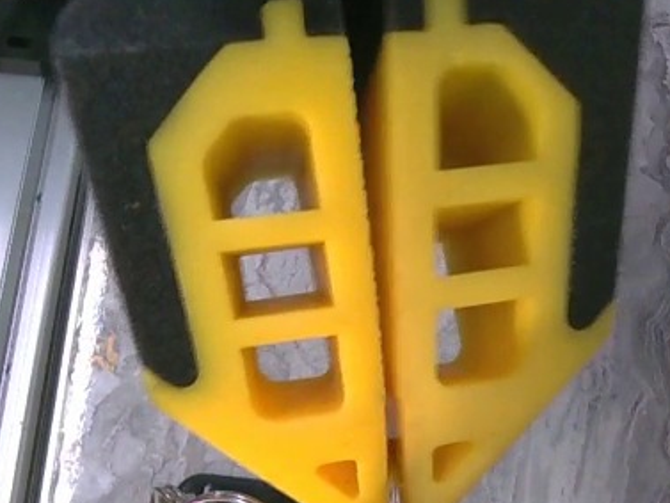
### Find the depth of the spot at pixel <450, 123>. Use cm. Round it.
Roughly 8 cm.

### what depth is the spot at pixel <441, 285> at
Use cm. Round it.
The camera is 7 cm from the spot at pixel <441, 285>.

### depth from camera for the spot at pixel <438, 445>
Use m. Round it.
The spot at pixel <438, 445> sits about 0.08 m away.

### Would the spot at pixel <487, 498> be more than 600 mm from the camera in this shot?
no

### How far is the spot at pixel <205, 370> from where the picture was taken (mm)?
Estimated at 73 mm.

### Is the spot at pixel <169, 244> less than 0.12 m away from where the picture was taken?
yes

